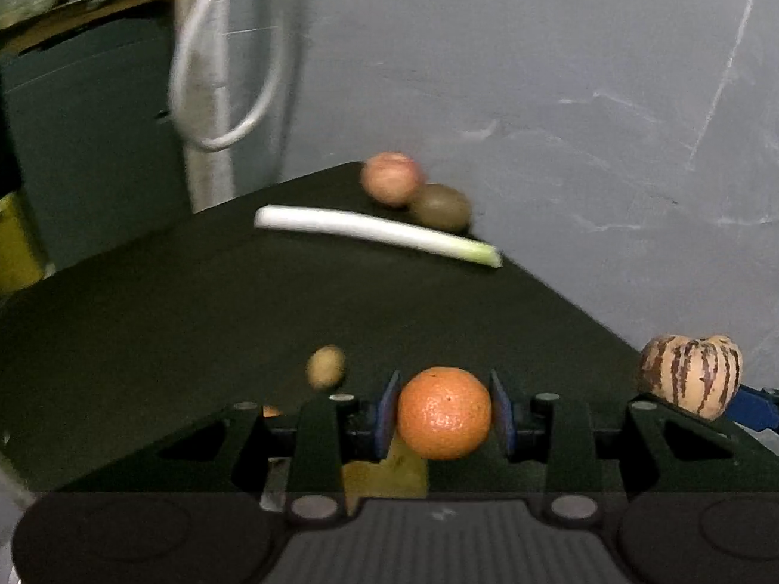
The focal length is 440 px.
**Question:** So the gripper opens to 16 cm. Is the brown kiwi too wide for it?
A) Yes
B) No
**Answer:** B) No

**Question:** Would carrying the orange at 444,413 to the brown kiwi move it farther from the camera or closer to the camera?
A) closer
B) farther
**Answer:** B) farther

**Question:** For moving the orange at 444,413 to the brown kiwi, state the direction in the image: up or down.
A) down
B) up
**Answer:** B) up

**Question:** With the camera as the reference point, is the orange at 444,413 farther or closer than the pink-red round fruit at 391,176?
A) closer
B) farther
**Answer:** A) closer

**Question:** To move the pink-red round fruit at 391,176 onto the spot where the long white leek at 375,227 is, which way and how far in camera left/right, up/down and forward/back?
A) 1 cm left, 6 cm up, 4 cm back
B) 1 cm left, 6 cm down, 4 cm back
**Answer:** B) 1 cm left, 6 cm down, 4 cm back

